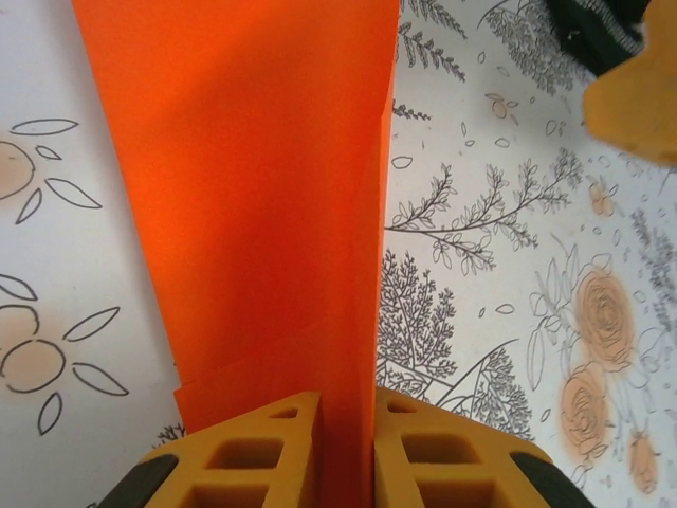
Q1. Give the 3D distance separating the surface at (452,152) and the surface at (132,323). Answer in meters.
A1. 0.110 meters

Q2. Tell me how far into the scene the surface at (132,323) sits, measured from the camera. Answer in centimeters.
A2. 8.4 centimeters

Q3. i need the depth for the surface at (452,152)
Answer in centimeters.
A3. 14.1 centimeters

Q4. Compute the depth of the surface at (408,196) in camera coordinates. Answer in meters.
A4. 0.127 meters

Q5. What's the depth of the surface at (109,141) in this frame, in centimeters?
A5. 8.9 centimeters

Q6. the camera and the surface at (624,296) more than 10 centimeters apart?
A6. yes

